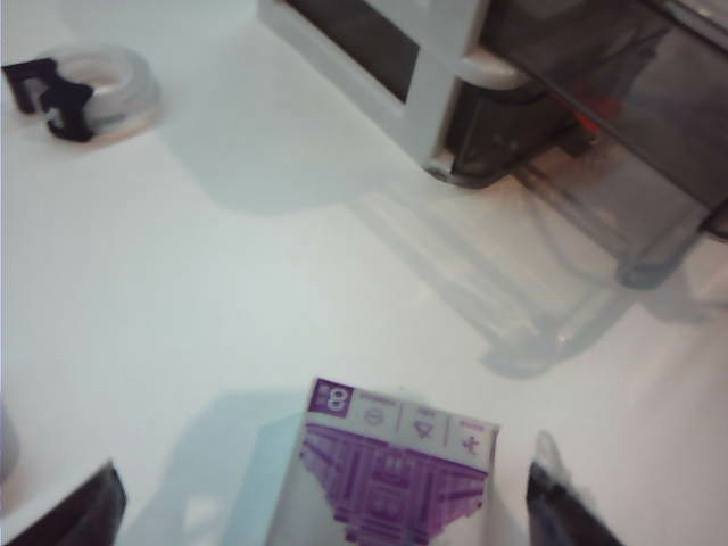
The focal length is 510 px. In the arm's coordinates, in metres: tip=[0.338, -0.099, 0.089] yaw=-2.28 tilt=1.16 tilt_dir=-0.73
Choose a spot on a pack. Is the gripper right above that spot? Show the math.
Pack: at (399, 465)
Where the gripper would land: (322, 522)
Error right in the image ≈ 0.018 m
Error up in the image ≈ 0.014 m
Image right, in the arm's axes = (cos(yaw), sin(yaw)) = (cos(-2.28), sin(-2.28)) = (-0.651, -0.759)
Image up, in the arm's axes = (-sin(yaw), cos(yaw)) = (0.759, -0.651)
Move = error right × image right + error up × image up = 0.018 × (-0.651, -0.759) + 0.014 × (0.759, -0.651) = (-0.001, -0.023) m
Goal = tip + move = (0.338, -0.099) + (-0.001, -0.023) = (0.337, -0.122) m
Length of the move = √((-0.001)² + (-0.023)²) = 0.023 m
Lined up (within 0.02 m)? 0.023 ≥ 0.02, so no
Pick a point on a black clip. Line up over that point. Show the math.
Black clip: at (71, 106)
Where the gripper would land: (322, 522)
Error right in the image ≈ -0.115 m
Error up in the image ≈ 0.154 m
Image right, in the arm's axes = (cos(yaw), sin(yaw)) = (cos(-2.28), sin(-2.28)) = (-0.651, -0.759)
Image up, in the arm's axes = (-sin(yaw), cos(yaw)) = (0.759, -0.651)
Move = error right × image right + error up × image up = -0.115 × (-0.651, -0.759) + 0.154 × (0.759, -0.651) = (0.192, -0.013) m
Goal = tip + move = (0.338, -0.099) + (0.192, -0.013) = (0.530, -0.112) m
Length of the move = √(0.192² + (-0.013)²) = 0.192 m
Already lined up (within 0.02 m)? 0.192 ≥ 0.02, so no
